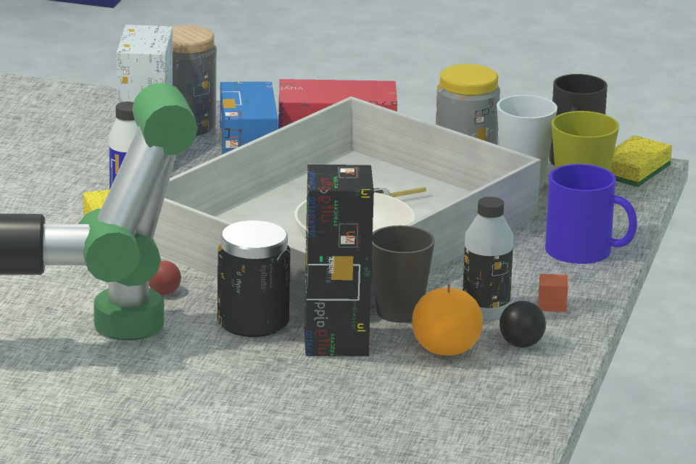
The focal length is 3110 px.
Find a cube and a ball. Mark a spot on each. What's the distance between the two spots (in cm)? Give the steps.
Cube: at (553, 292), depth: about 360.9 cm
Ball: at (522, 324), depth: about 350.2 cm
Difference in the image plane: about 5.4 cm
Depth difference = 360.9 - 350.2 = 10.7 cm
Total distance = sqrt(difference in the image plane^2 + depth difference^2) = sqrt(5.4^2 + 10.7^2) = 12.0 cm
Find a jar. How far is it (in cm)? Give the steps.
Position in the image: (469, 101)
Edge pixels: (436, 102), (496, 104)
Apparent size = sqrt((496 - 436)^2 + (104 - 102)^2) = 60 px
Physical size: about 7.6 cm
Depth = focal length * physical size / apparent size = 3110 * 7.6 / 60 = 393.9 cm
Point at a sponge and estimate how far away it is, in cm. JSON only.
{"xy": [639, 160], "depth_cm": 395.3}
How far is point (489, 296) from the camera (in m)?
3.583
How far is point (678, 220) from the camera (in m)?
5.502
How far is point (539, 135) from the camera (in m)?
3.887
